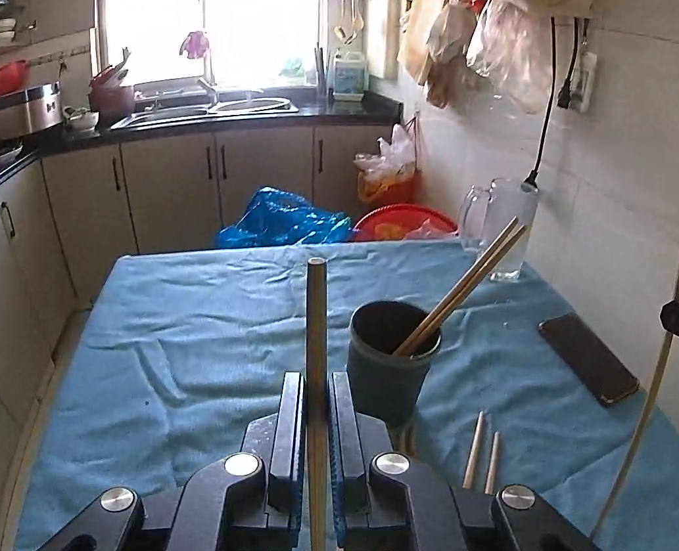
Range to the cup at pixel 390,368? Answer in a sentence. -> Seen from the camera, the cup at pixel 390,368 lies at a depth of 12.8 in.
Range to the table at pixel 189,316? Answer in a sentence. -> Seen from the camera, the table at pixel 189,316 lies at a depth of 19.8 in.
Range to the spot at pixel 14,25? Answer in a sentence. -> Seen from the camera, the spot at pixel 14,25 lies at a depth of 47.4 in.
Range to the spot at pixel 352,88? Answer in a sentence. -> Seen from the camera, the spot at pixel 352,88 lies at a depth of 70.4 in.
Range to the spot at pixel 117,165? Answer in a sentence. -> Seen from the camera, the spot at pixel 117,165 lies at a depth of 52.6 in.
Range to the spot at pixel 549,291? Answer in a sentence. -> Seen from the camera, the spot at pixel 549,291 lies at a depth of 23.9 in.
